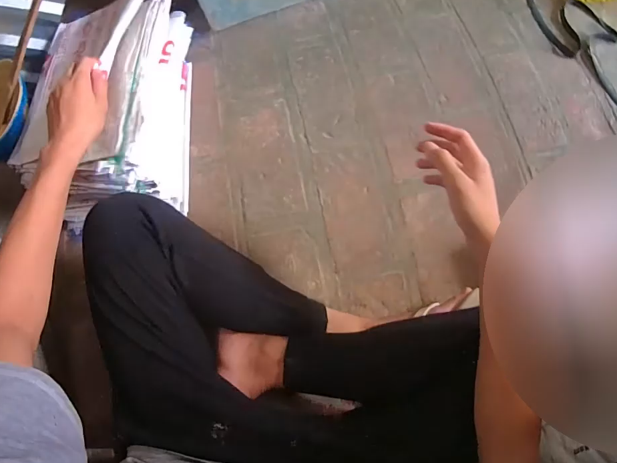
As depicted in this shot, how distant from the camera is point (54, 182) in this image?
386mm

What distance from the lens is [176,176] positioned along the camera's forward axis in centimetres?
69.6

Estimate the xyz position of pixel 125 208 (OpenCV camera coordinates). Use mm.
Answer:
(-237, -26, 494)

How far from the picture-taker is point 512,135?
2.207 feet

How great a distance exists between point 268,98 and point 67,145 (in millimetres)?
421

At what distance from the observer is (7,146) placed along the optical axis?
58.5 cm

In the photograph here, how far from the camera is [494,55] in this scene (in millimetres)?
713

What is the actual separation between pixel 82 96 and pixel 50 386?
34.1 centimetres

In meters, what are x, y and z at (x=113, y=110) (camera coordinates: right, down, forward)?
(-0.294, -0.178, 0.551)

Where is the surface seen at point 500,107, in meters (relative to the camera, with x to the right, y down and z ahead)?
(0.371, -0.222, 0.692)

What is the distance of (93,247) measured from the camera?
476mm

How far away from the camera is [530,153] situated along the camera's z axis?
65.7cm

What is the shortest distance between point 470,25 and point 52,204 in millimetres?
822

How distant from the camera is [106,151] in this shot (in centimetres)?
52.5

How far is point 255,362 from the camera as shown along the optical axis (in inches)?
21.14
